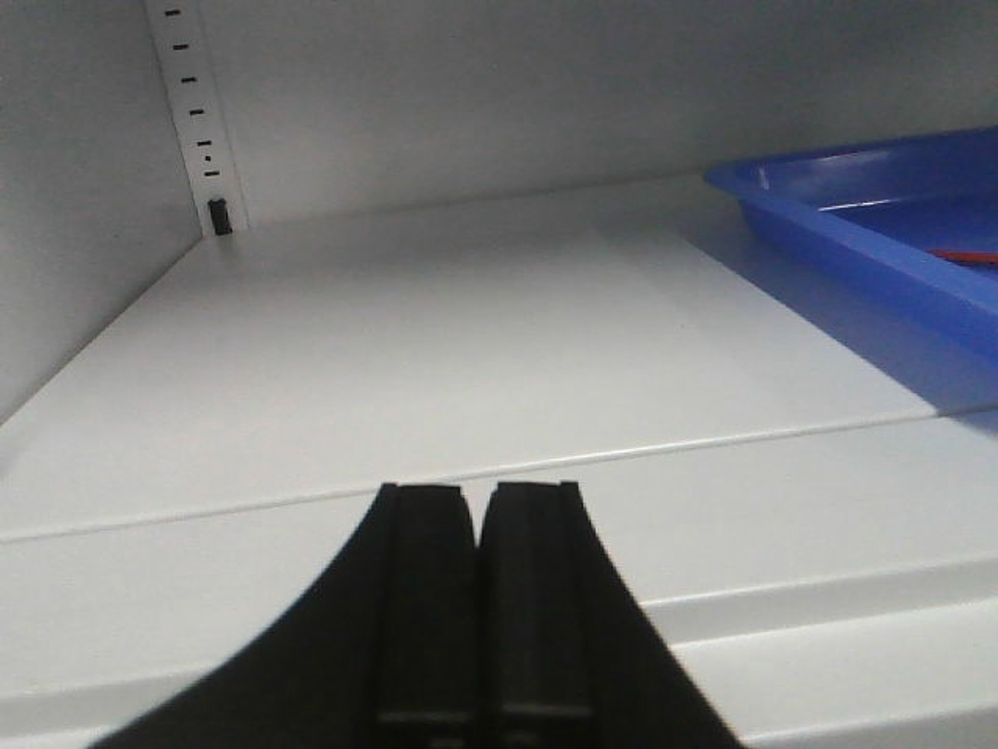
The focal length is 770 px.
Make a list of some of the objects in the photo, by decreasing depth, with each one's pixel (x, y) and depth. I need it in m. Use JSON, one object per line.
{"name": "blue plastic tray", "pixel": [870, 216], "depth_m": 0.374}
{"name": "red object", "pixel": [973, 258], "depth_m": 0.292}

